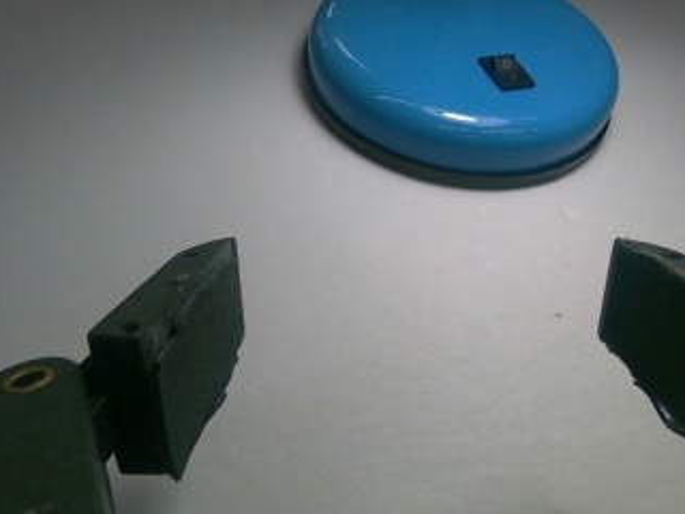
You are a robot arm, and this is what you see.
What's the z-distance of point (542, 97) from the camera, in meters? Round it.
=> Estimated at 0.18 m.
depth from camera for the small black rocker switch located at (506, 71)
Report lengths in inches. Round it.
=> Maybe 7 in.
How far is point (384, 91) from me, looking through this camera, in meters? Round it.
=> The camera is 0.18 m from point (384, 91).
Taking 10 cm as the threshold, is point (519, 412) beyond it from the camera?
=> yes
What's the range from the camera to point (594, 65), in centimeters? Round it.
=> Maybe 19 cm.
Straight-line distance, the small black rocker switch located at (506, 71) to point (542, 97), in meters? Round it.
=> Estimated: 0.02 m.
